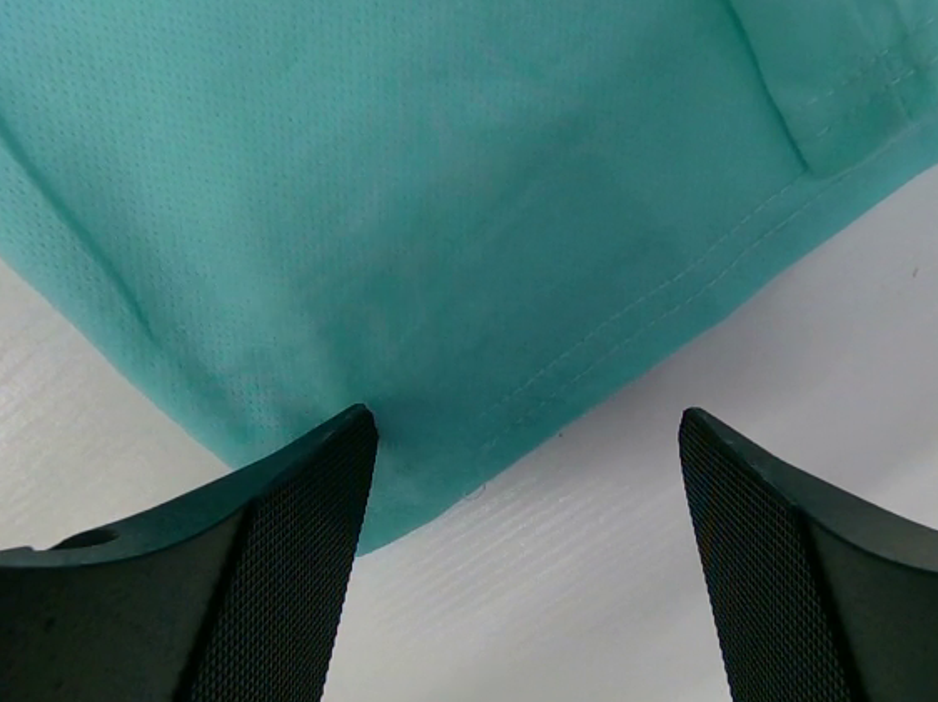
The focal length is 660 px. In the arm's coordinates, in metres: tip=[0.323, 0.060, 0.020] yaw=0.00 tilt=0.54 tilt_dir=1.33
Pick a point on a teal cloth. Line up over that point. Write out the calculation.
Teal cloth: at (441, 185)
Where the gripper would land: (520, 415)
Gap right in the image ~ -0.017 m
Gap up in the image ~ 0.052 m
Image right, in the arm's axes = (cos(yaw), sin(yaw)) = (cos(0.00), sin(0.00)) = (1.000, 0.000)
Image up, in the arm's axes = (-sin(yaw), cos(yaw)) = (0.000, 1.000)
Move = gap right * image right + gap up * image up = -0.017 * (1.000, 0.000) + 0.052 * (0.000, 1.000) = (-0.017, 0.052) m
New position = tip + move = (0.323, 0.060) + (-0.017, 0.052) = (0.306, 0.112) m
Length of the move = sqrt((-0.017)**2 + 0.052**2) = 0.055 m
Lined up before the move (within 0.02 m)? 0.055 >= 0.02, so no
